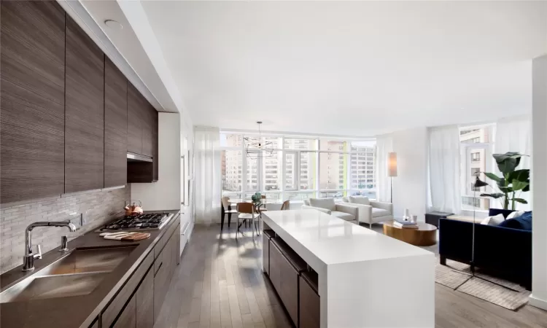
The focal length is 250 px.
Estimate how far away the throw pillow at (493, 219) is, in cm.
351.2
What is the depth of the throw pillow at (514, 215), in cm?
367.2
